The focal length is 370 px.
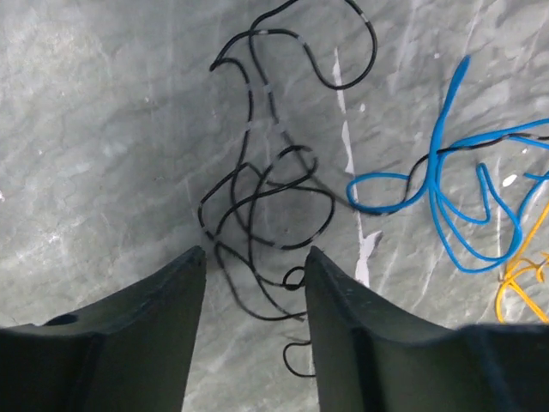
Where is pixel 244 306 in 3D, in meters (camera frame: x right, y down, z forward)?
(-0.014, 0.046, 0.169)

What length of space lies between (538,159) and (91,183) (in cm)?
20.8

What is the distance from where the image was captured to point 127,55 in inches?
4.55

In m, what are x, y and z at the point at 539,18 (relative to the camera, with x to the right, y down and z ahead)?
(0.111, -0.079, 0.156)

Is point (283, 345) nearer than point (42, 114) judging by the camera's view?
No

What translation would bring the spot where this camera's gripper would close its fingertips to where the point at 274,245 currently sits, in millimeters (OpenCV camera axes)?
(9, -1, 12)

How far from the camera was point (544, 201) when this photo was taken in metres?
0.20

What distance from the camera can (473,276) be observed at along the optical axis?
0.690ft

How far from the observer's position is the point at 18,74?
108 millimetres

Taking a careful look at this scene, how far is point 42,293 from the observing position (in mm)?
137

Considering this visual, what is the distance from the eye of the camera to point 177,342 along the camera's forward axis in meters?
0.11

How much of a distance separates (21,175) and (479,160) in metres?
0.19

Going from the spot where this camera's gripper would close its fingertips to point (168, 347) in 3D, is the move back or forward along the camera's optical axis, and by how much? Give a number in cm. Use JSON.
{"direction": "back", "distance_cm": 5.1}

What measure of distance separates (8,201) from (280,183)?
0.10m

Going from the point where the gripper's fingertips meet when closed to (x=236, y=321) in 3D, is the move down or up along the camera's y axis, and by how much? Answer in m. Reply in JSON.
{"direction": "down", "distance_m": 0.035}

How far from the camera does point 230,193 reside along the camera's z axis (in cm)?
14.5

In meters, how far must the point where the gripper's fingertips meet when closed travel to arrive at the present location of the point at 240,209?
0.02

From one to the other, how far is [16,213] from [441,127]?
17.0cm

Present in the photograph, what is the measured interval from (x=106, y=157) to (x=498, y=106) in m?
0.17

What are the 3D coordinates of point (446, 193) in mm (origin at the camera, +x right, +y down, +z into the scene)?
(83, -6, 179)

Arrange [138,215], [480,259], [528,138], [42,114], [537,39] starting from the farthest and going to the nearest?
[480,259] → [528,138] → [537,39] → [138,215] → [42,114]

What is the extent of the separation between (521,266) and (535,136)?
3.21 inches

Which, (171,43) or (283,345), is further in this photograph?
(283,345)

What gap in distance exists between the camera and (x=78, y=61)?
0.11 m

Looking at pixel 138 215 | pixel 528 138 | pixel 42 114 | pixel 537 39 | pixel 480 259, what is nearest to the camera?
pixel 42 114

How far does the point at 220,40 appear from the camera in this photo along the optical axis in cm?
12.2

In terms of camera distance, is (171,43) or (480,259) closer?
(171,43)
